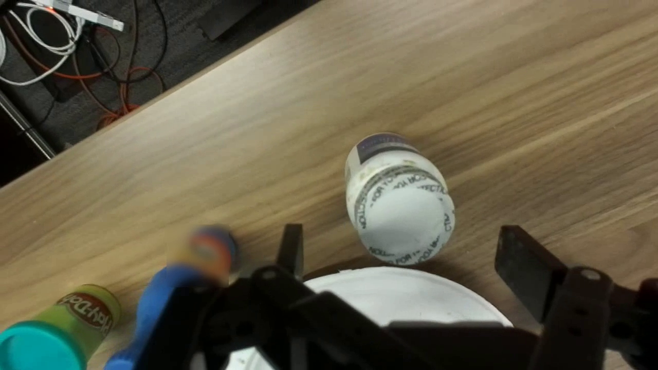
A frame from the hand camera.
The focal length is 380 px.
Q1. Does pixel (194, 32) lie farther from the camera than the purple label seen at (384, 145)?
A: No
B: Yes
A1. B

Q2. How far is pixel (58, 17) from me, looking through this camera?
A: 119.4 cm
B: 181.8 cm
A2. A

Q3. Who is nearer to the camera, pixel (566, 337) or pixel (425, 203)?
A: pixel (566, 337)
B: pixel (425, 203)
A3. A

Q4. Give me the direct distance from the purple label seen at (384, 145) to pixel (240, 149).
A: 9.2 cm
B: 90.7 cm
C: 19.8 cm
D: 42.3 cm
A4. A

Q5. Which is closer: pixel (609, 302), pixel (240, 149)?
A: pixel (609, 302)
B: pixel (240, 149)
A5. A

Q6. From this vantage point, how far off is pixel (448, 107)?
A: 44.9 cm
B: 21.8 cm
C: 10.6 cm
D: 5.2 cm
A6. B

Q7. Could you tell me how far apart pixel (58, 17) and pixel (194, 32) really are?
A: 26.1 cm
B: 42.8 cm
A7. B

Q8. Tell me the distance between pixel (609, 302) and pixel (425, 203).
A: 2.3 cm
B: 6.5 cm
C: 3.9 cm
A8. B

